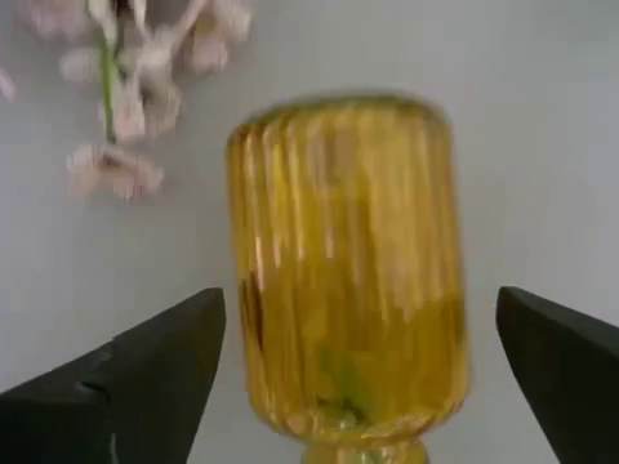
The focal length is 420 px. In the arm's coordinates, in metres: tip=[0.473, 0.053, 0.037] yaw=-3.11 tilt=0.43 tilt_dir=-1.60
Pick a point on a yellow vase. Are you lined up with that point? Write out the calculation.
Yellow vase: pixel (343, 212)
Where the gripper would land: (362, 304)
Error right in the image ≈ -0.006 m
Error up in the image ≈ 0.021 m
Image right, in the arm's axes = (cos(yaw), sin(yaw)) = (cos(-3.11), sin(-3.11)) = (-1.000, -0.032)
Image up, in the arm's axes = (-sin(yaw), cos(yaw)) = (0.032, -1.000)
Move = error right × image right + error up × image up = -0.006 × (-1.000, -0.032) + 0.021 × (0.032, -1.000) = (0.007, -0.021) m
Target = tip + move = (0.473, 0.053) + (0.007, -0.021) = (0.480, 0.032) m
Distance to move = √(0.007² + (-0.021)²) = 0.022 m
Lined up (within 0.02 m)? 0.022 ≥ 0.02, so no
